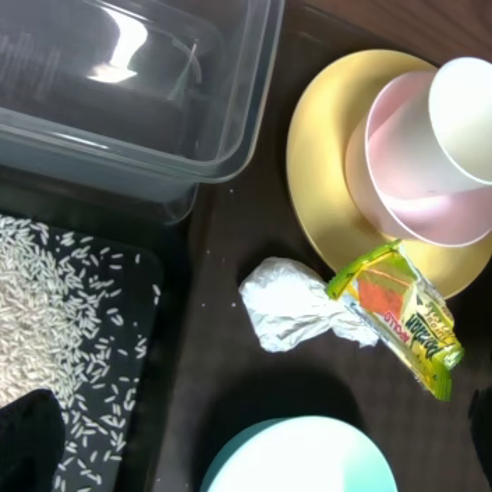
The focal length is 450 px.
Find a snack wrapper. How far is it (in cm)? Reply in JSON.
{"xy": [382, 287], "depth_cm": 27.9}
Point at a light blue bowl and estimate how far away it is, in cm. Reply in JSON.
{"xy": [303, 459], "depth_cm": 27.4}
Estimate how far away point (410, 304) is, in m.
0.295
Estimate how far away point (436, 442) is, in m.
0.325
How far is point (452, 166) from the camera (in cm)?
24.4
